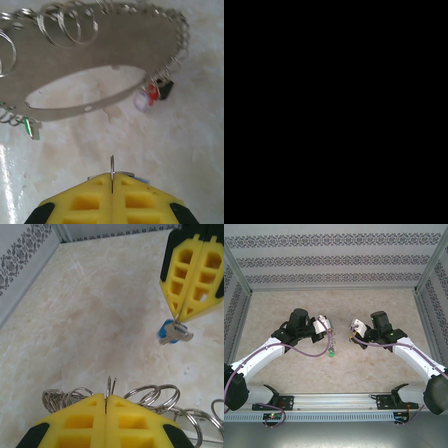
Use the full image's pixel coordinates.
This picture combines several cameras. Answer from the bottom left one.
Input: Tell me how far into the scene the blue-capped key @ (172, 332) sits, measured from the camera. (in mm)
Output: approximately 166 millimetres
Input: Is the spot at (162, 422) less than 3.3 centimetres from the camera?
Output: nope
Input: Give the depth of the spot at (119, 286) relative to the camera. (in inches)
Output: approximately 18.4 inches
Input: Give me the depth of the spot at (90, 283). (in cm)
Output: approximately 50.9 centimetres
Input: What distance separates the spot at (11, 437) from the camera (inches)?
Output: approximately 12.6 inches
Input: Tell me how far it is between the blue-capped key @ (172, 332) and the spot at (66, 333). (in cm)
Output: approximately 30.5 centimetres
